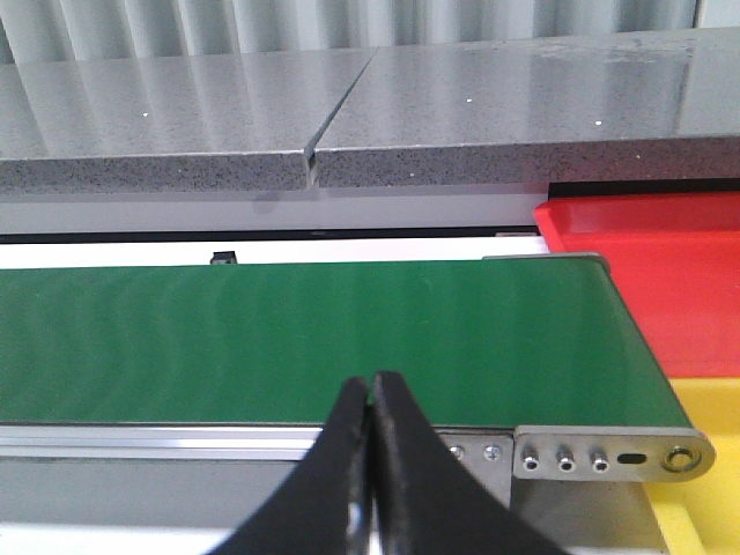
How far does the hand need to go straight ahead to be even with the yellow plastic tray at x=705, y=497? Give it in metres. 0.134m
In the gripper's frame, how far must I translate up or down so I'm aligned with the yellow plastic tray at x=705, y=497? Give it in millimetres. down 142mm
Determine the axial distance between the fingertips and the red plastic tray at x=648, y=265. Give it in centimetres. 36.3cm
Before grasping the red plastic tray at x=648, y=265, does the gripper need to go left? no
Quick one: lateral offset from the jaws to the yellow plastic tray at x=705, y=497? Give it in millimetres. right 168mm
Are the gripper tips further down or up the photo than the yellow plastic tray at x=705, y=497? up
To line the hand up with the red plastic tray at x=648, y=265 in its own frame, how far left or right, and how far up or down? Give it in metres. right 0.235m, down 0.102m
